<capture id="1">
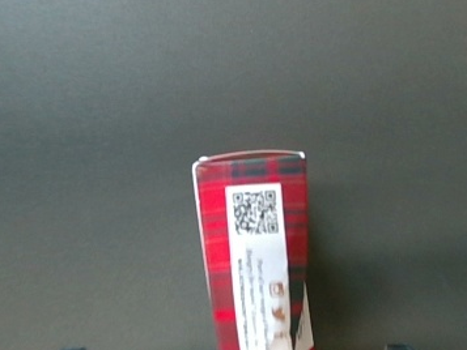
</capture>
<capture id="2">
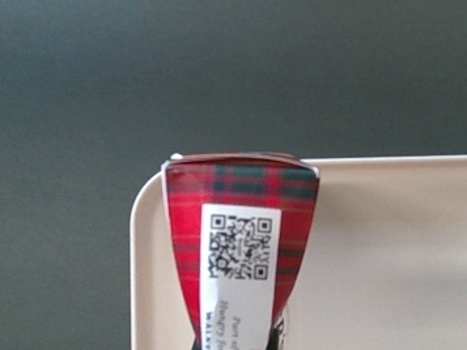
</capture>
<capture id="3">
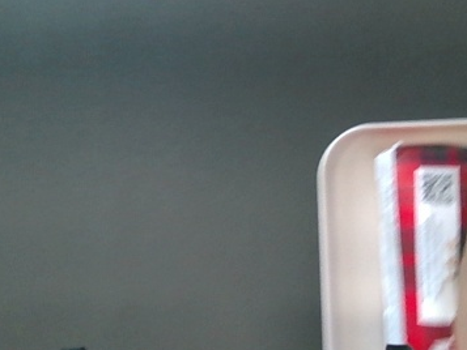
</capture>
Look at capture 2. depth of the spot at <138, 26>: 31.3 centimetres
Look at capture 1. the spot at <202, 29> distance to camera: 30.1 centimetres
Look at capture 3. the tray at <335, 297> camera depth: 34.3 centimetres
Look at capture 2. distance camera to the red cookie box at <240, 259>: 11.7 centimetres
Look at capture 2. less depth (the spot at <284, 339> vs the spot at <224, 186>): The spot at <224, 186>
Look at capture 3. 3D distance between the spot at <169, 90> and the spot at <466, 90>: 20.8 centimetres
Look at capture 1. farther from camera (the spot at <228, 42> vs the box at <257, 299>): The spot at <228, 42>
